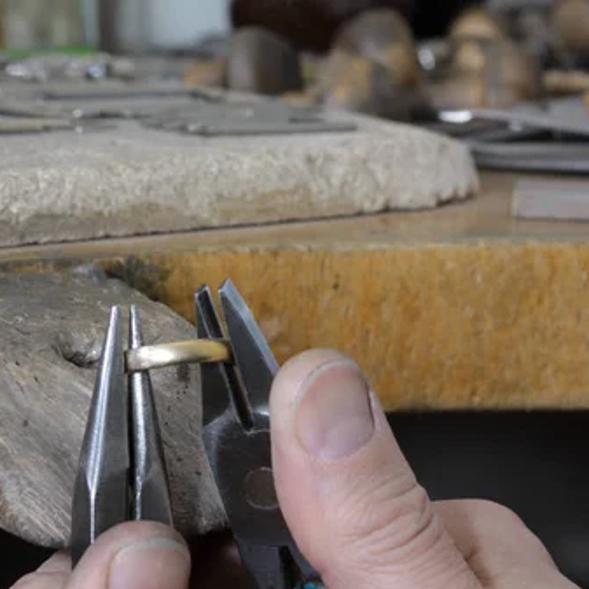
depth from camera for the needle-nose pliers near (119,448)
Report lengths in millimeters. 369 millimeters
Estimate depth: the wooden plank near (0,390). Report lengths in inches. 15.7 inches
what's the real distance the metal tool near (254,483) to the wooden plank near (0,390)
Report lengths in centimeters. 5.5 centimeters
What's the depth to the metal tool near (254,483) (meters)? 0.393 meters
